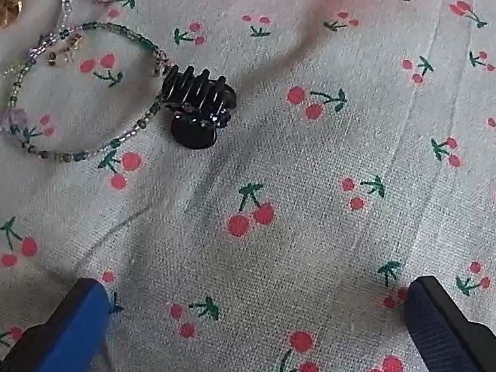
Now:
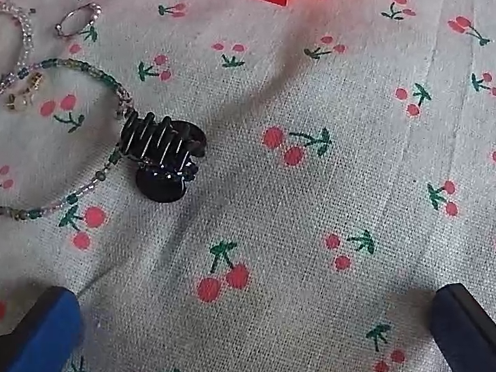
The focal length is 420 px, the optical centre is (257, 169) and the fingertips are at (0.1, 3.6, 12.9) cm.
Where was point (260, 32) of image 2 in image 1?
[283, 7]
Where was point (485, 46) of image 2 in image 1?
[482, 28]
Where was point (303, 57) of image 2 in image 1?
[322, 29]
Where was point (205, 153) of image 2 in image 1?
[235, 107]
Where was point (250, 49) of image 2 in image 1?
[274, 22]
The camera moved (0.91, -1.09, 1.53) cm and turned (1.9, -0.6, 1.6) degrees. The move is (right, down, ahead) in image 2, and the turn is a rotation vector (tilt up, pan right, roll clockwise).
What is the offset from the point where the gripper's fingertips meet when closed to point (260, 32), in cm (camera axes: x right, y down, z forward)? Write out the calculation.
In image 1: (283, 7)
Lens distortion: small
Corrected for the turn = (283, 7) rotated by (-1.9, 0.6, -1.6) degrees = (283, 22)
Parallax in x = 283 - 260 = 23 px
Pixels from centre = 283 - 257 = 26 px
Depth = (focal length * move right - pixels from centre * move ahead) / parallax = (420 * 0.91 - 26 * 1.53) / 23 = (382.2 - 39.78) / 23 = 342.42 / 23 = 14.9 cm
Right of the camera ~ 0.1 cm
Down from the camera ~ -5.1 cm
Offset = (right, down, depth) - fingertips = (0.1, -5.1, 14.9) - (0.1, 3.6, 12.9) = (0.0, -8.7, 2.0) cm
Between the fingers? no
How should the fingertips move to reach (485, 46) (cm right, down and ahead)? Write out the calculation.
In image 1: (482, 28)
Lens distortion: too large to triangulate
Estimated depth ~ 14.1 cm
Right of the camera ~ 8.9 cm
Down from the camera ~ -4.8 cm
Offset = (right, down, depth) - fingertips = (8.9, -4.8, 14.1) - (0.1, 3.6, 12.9) = (8.8, -8.4, 1.2) cm
Between the fingers? no
